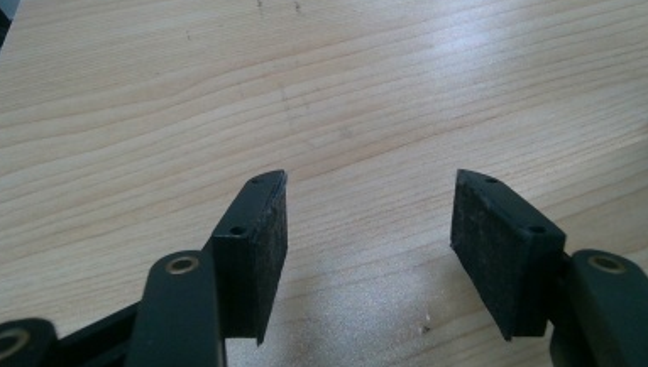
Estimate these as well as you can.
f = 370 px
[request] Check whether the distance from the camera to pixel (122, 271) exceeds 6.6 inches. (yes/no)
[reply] no
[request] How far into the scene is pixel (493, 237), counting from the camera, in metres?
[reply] 0.079
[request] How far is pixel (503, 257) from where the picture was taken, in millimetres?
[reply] 75
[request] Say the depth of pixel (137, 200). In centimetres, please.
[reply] 14.8
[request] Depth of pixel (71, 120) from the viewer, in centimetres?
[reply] 17.7
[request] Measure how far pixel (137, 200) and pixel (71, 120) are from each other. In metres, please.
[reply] 0.066
